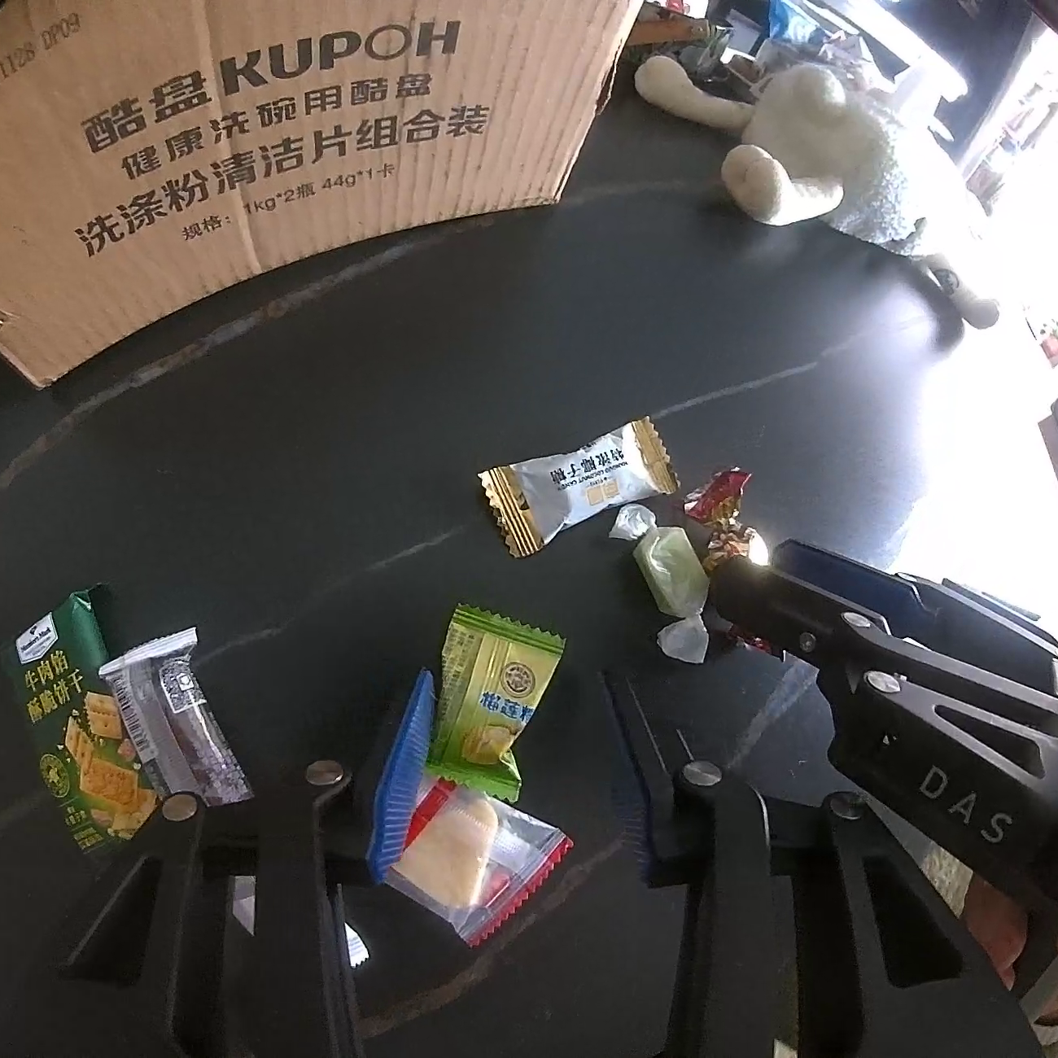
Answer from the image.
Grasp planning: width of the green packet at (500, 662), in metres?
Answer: 0.024 m.
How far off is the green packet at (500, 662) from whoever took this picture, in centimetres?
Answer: 12.8 cm.
